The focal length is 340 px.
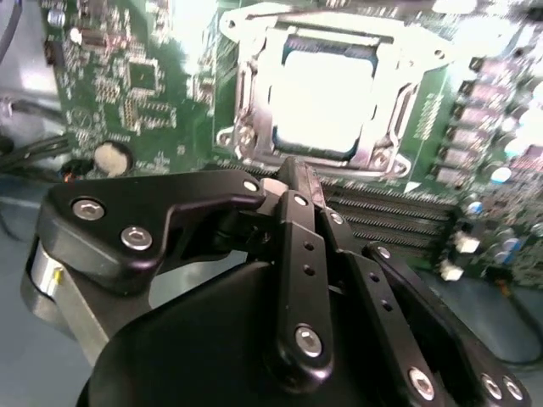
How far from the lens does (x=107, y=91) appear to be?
181 millimetres

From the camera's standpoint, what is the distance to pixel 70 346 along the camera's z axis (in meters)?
0.141

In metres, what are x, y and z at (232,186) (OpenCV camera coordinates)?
(-0.013, -0.005, 0.110)

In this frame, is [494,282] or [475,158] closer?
[475,158]

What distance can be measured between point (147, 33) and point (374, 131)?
0.121m

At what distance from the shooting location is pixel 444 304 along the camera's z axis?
0.109 m

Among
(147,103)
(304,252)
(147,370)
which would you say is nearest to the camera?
(147,370)

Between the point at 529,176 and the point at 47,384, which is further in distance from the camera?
the point at 529,176

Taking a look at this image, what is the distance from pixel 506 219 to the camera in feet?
0.598

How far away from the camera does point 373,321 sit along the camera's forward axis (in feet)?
0.258

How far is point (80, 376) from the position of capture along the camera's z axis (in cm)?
13.1

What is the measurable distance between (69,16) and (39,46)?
0.132ft

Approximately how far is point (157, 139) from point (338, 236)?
0.125m

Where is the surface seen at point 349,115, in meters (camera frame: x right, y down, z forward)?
(0.038, -0.041, 0.161)

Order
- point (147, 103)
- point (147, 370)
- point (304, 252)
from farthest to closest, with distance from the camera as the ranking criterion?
point (147, 103), point (304, 252), point (147, 370)

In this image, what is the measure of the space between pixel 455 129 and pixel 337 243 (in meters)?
0.095

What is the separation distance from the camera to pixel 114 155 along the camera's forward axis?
19.4 cm

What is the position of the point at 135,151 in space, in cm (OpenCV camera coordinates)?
(-8.0, -2.9, 19.7)

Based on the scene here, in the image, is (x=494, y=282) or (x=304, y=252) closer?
(x=304, y=252)

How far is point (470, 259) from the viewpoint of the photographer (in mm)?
200

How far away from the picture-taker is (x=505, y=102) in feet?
0.504

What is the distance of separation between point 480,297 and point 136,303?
19.6 cm
